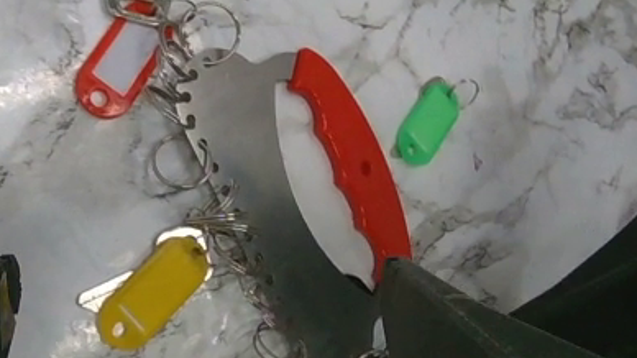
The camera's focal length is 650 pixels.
<question>Horizontally, relative to the red handle seen at (345, 135), is the yellow-headed key seen at (133, 314) left or right in the picture?</question>
<answer>left</answer>
<question>Looking at this image, is the red handle seen at (345, 135) placed to the right or the left of the red-tagged key seen at (112, 78)?</question>
<answer>right</answer>
<question>To place the yellow-headed key seen at (133, 314) at the red handle seen at (345, 135), would a person move it down or up in the picture?</question>
<answer>up</answer>
